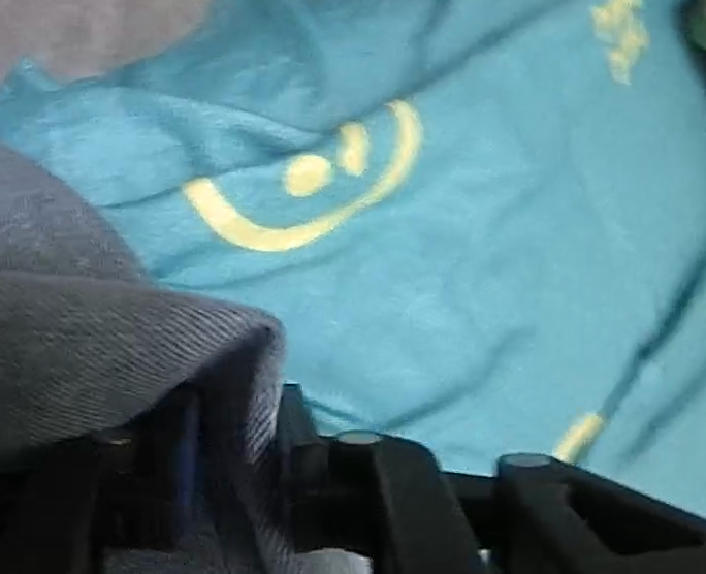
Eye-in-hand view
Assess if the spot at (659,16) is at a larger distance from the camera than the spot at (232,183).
Yes
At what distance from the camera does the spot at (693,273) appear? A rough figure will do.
Somewhere near 335 millimeters.
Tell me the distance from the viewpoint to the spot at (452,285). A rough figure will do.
About 213 millimeters from the camera.
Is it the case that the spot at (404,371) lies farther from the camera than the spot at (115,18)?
No
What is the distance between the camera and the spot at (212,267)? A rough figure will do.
Depth: 166 millimeters.
